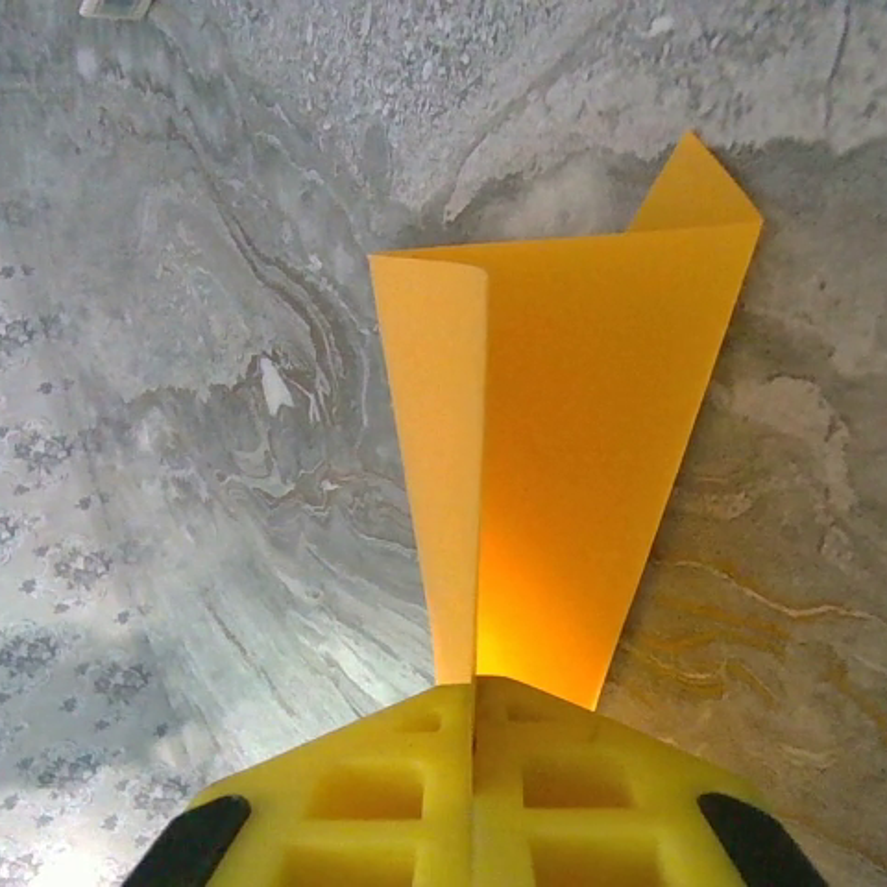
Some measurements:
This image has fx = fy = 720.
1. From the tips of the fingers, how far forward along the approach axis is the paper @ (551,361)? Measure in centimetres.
1.6 cm
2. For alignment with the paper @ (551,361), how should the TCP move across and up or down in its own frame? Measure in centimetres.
1.0 cm right, then 4.3 cm up
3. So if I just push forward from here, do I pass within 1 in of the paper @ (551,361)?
no
